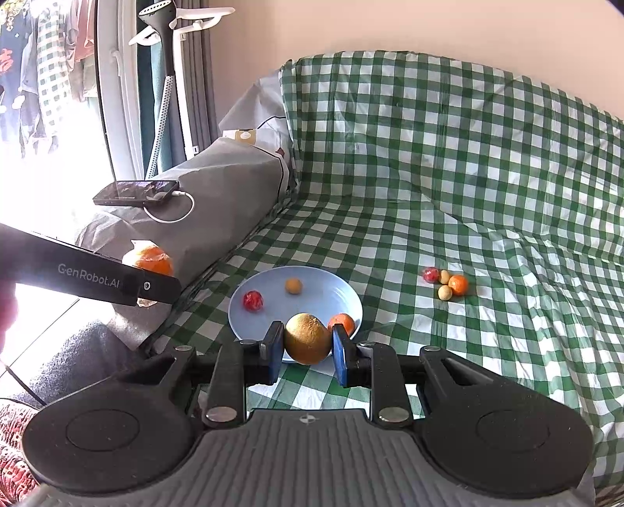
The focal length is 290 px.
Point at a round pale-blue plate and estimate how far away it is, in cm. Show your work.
Position in the image: (335, 288)
Opposite edges: (228, 305), (359, 298)
Size in the image = sqrt((359 - 228)^2 + (305 - 298)^2) = 131 px
True size: about 19.8 cm
Depth = focal length * true size / size in the image = 290 * 19.8 / 131 = 43.8 cm
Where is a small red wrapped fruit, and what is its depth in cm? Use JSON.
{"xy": [253, 301], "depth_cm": 42.4}
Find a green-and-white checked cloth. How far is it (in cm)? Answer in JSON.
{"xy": [429, 194], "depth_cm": 67.7}
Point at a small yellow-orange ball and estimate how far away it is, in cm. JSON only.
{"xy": [293, 285], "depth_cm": 46.5}
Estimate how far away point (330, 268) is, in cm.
53.7
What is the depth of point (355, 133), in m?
0.696
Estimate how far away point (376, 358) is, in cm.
8.7
